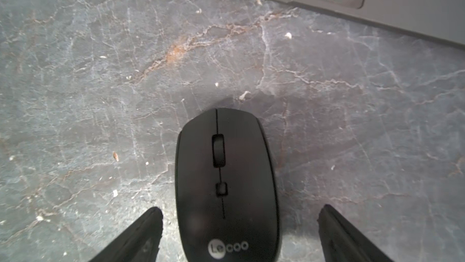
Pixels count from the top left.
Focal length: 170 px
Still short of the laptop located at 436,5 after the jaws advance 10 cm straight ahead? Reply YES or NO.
NO

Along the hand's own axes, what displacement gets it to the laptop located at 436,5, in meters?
It's 0.122 m right, 0.101 m up and 0.065 m forward.

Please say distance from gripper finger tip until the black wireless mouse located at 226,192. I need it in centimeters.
It measures 2.0 cm.

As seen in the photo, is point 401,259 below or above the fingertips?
Point 401,259 appears below the fingertips in the photo.

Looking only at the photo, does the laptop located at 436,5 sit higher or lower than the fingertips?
In the photo, the laptop located at 436,5 appears higher than the fingertips.

